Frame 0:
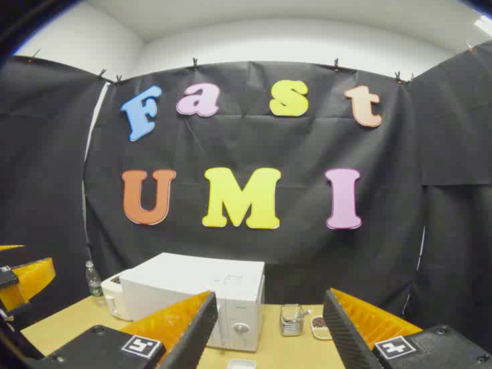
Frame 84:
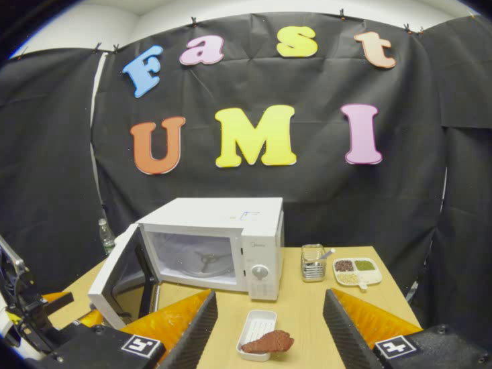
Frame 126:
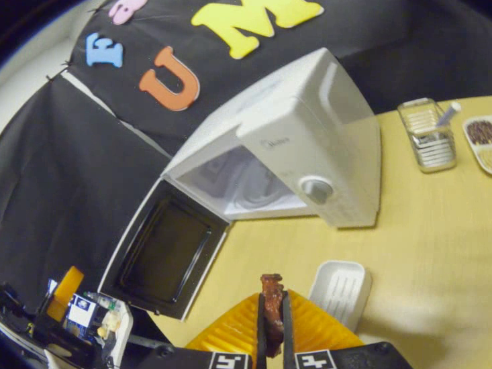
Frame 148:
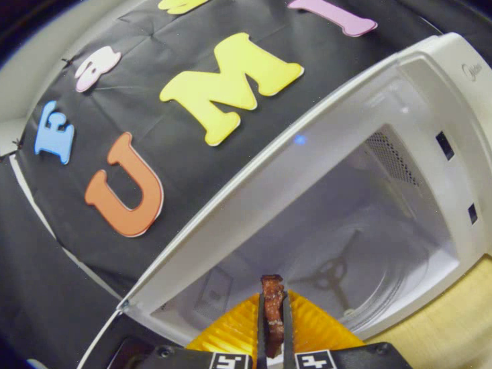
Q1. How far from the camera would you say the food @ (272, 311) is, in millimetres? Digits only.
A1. 105

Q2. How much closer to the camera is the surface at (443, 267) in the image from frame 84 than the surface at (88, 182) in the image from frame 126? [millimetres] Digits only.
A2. 358

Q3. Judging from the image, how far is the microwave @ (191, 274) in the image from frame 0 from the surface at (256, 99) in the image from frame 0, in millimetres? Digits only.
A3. 936

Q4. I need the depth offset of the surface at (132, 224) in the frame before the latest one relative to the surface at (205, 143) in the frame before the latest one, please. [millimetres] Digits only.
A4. 87

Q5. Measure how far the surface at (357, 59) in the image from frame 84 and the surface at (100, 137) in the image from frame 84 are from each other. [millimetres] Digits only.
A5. 1451

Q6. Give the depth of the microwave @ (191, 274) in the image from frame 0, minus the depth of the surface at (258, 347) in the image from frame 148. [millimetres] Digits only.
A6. 522

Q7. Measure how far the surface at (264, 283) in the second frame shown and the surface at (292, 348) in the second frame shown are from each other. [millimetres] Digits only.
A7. 212

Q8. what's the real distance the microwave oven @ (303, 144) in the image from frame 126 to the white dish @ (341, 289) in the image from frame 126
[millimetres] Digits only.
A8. 232

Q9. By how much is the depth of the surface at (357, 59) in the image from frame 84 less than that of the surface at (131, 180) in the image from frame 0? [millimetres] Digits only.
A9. 292

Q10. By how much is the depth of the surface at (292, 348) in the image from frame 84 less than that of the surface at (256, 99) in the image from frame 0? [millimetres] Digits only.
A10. 689

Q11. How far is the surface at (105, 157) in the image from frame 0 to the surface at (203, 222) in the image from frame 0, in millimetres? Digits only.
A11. 738

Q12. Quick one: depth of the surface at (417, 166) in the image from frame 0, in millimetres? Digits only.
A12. 836

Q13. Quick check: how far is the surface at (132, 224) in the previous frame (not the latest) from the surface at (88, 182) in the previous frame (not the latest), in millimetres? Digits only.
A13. 832

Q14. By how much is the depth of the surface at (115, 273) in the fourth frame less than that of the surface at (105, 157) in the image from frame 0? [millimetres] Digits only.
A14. 366

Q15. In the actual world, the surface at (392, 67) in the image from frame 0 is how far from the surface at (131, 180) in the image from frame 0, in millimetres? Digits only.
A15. 1775

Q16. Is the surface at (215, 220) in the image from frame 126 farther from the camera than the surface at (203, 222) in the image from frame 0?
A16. no

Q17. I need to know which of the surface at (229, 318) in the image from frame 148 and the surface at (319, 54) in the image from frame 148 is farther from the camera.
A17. surface at (319, 54) in the image from frame 148

